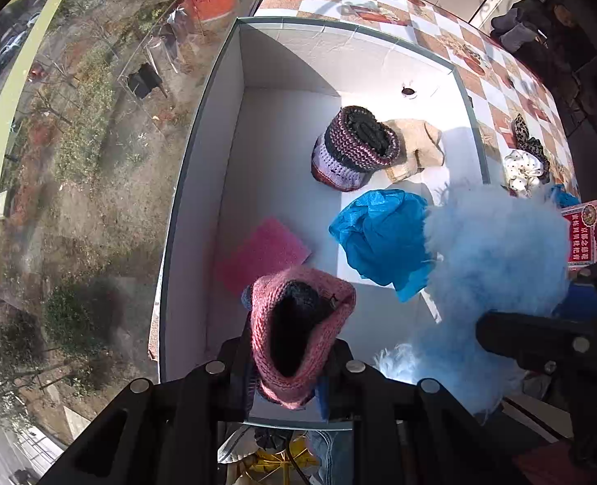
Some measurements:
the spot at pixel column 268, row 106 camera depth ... 233 millimetres
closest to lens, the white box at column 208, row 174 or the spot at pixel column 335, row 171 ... The white box at column 208, row 174
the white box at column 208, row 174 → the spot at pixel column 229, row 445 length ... 611 millimetres
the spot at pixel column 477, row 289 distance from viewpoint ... 74 millimetres
